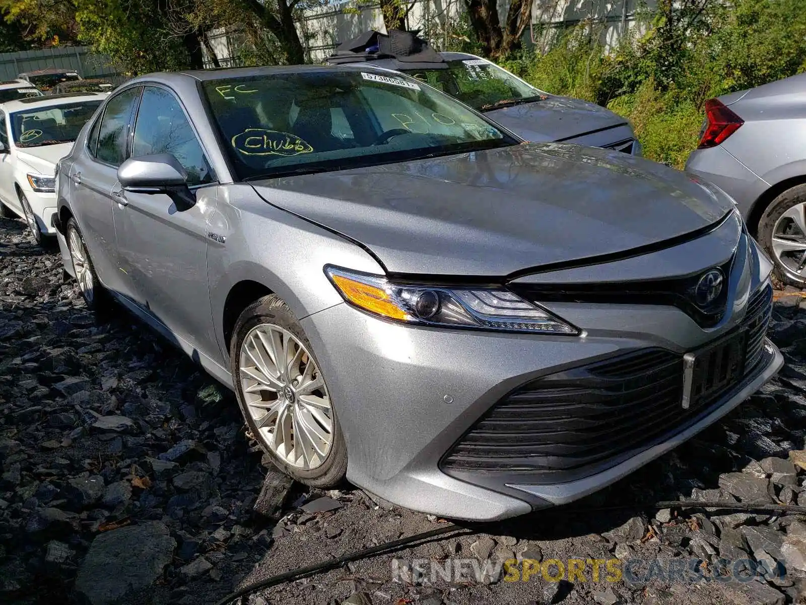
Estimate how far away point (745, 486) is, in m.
2.801
